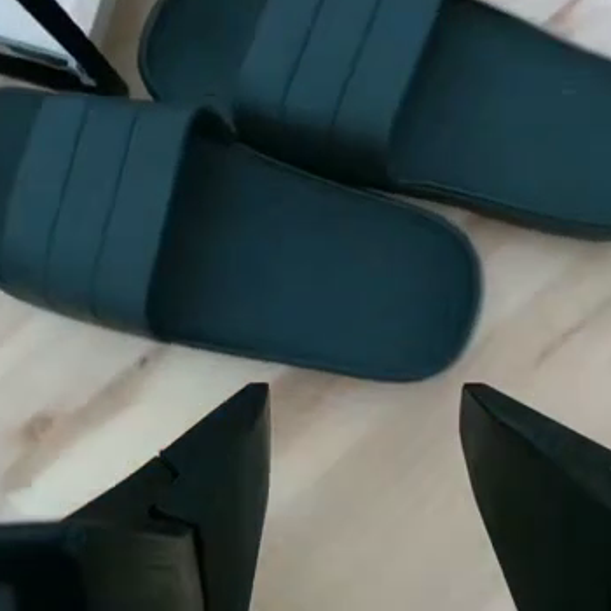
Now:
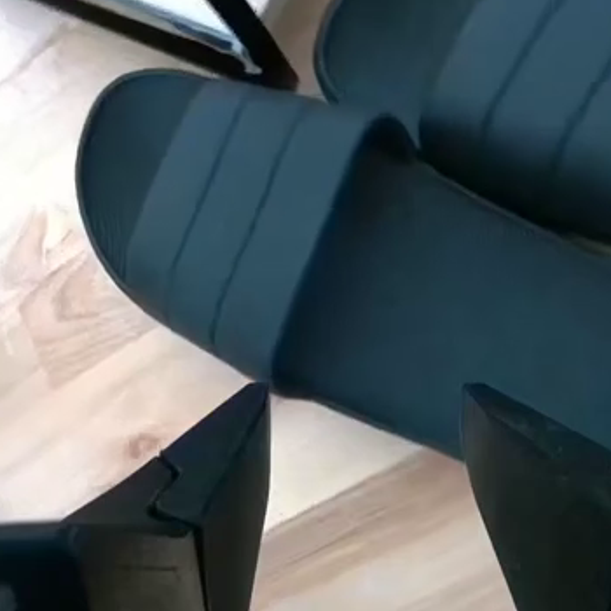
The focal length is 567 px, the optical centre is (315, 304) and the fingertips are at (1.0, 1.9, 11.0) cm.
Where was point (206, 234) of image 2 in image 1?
[72, 221]
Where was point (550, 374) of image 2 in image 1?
[359, 290]
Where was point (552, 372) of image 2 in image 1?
[360, 288]
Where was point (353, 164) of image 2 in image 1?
[185, 151]
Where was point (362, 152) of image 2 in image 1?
[190, 141]
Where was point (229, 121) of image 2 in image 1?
[77, 127]
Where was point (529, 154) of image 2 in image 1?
[314, 127]
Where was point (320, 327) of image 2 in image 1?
[184, 286]
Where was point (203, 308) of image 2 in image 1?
[80, 288]
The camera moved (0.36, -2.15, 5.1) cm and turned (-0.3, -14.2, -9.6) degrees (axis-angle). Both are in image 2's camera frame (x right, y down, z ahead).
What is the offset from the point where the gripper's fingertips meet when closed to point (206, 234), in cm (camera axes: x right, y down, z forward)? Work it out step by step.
Match in image 1: (72, 221)
Lens distortion: small
Corrected for the turn = (72, 221) rotated by (0.3, 14.2, 9.6) degrees = (240, 198)
Disparity in y = 198 − 234 = -36 px
Pixels from centre = 198 − 304 = -106 px
Depth = (focal length × move down − pixels from centre × move ahead) ÷ disparity = (567 × (-2.15) − (-106) × 5.1) ÷ (-36) = (-1219.05 − (-540.6)) ÷ (-36) = -678.45 ÷ (-36) = 18.8 cm
Right of the camera = (x − centre x) × depth ÷ focal length = (206 − 315) × 18.8 ÷ 567 = -3.6 cm
Down from the camera = (y − centre y) × depth ÷ focal length = (234 − 304) × 18.8 ÷ 567 = -2.3 cm
From the fingertips = (right, down, depth) − fingertips = (-3.6, -2.3, 18.8) − (1.0, 1.9, 11.0) = (-4.6, -4.2, 7.8) cm
Between the fingers? no
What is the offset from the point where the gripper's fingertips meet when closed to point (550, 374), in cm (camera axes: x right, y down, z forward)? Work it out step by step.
Match in image 1: (359, 290)
Lens distortion: small
Corrected for the turn = (359, 290) rotated by (0.3, 14.2, 9.6) degrees = (508, 306)
Disparity in y = 306 − 374 = -68 px
Pixels from centre = 306 − 304 = 2 px
Depth = (focal length × move down − pixels from centre × move ahead) ÷ disparity = (567 × (-2.15) − 2 × 5.1) ÷ (-68) = (-1219.05 − 10.2) ÷ (-68) = -1229.25 ÷ (-68) = 18.1 cm
Right of the camera = (x − centre x) × depth ÷ focal length = (550 − 315) × 18.1 ÷ 567 = 7.5 cm
Down from the camera = (y − centre y) × depth ÷ focal length = (374 − 304) × 18.1 ÷ 567 = 2.2 cm
From the fingertips = (right, down, depth) − fingertips = (7.5, 2.2, 18.1) − (1.0, 1.9, 11.0) = (6.5, 0.3, 7.1) cm
Between the fingers? no
